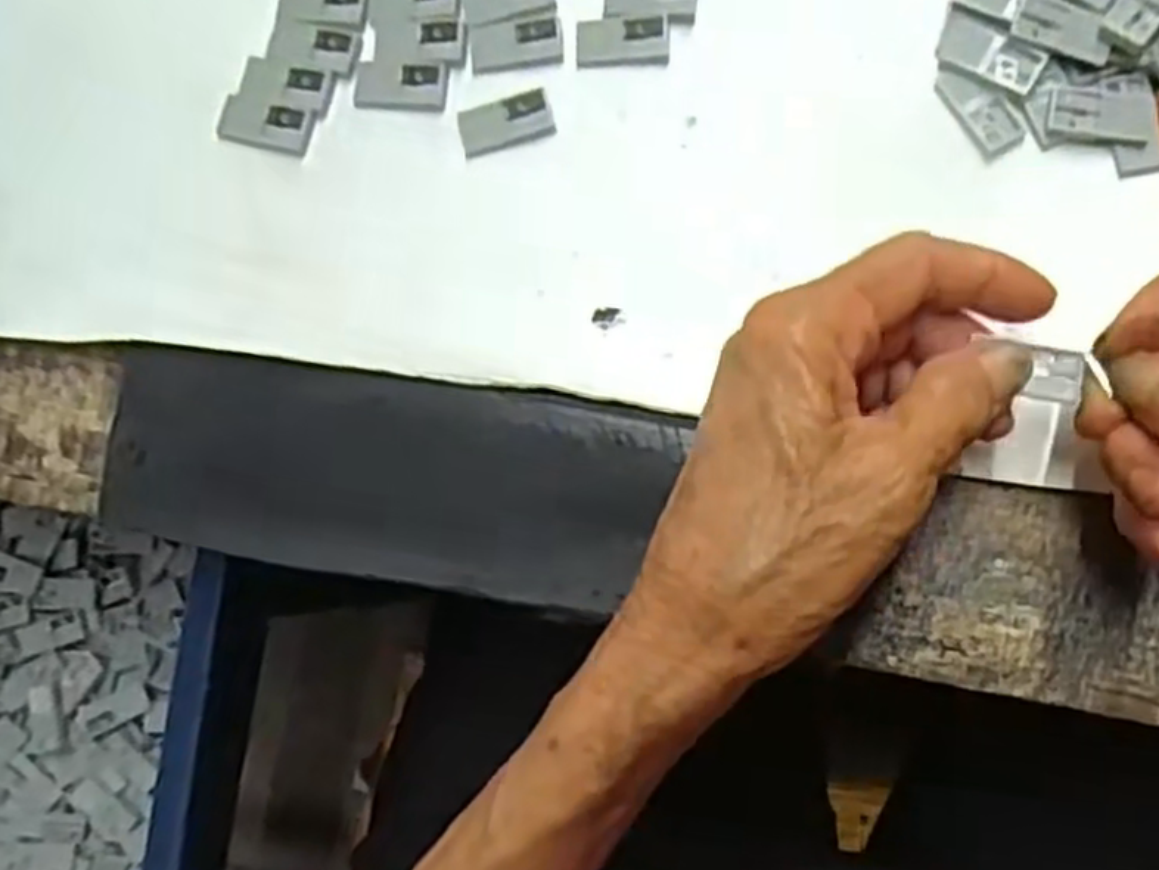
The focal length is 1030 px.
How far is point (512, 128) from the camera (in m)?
0.30
